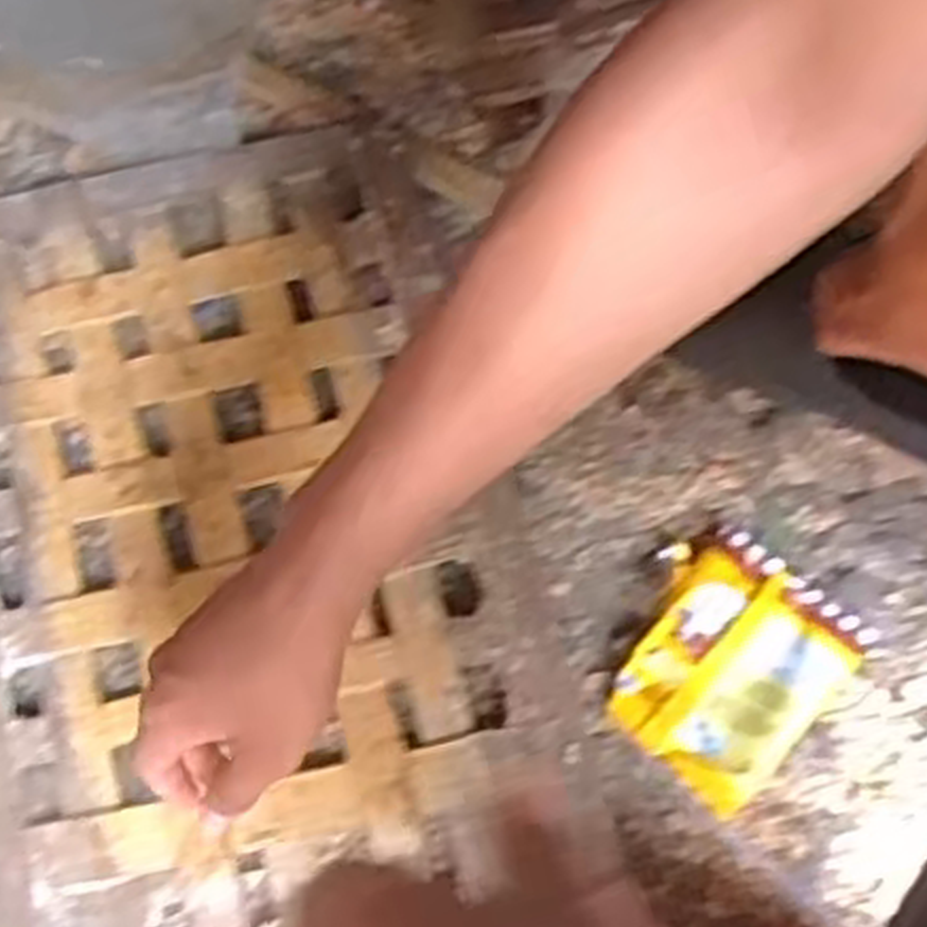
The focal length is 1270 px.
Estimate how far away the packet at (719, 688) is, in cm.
72.1
